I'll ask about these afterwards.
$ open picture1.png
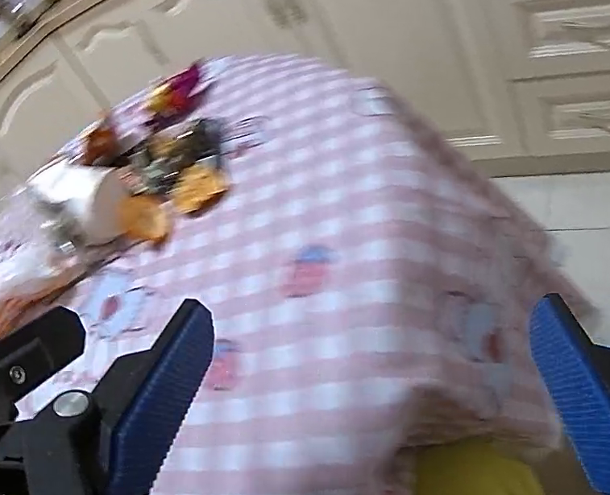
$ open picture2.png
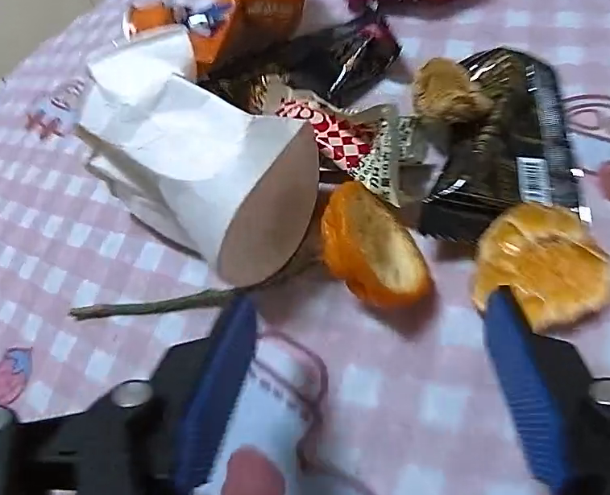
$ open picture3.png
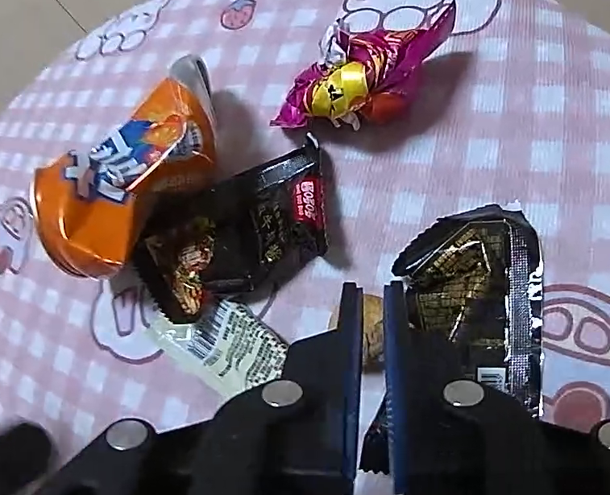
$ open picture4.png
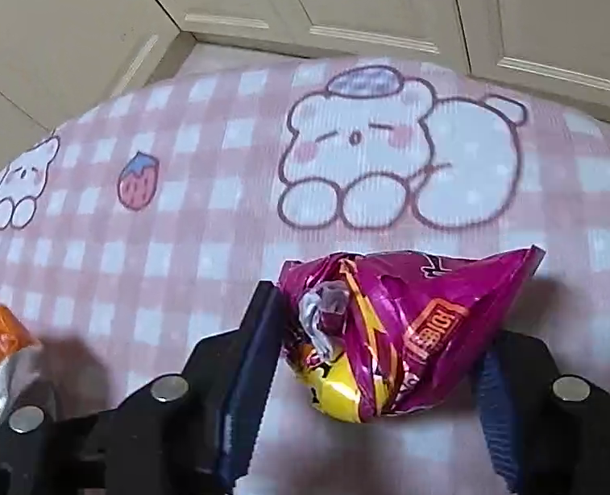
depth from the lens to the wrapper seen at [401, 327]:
0.098 metres
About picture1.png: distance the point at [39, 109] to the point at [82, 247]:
1.174 metres
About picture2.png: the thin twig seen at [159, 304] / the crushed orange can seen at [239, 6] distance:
0.120 metres
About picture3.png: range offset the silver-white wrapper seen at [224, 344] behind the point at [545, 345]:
0.043 metres
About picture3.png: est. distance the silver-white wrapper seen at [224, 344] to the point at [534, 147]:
0.136 metres
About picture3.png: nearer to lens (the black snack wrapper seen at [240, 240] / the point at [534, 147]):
the point at [534, 147]
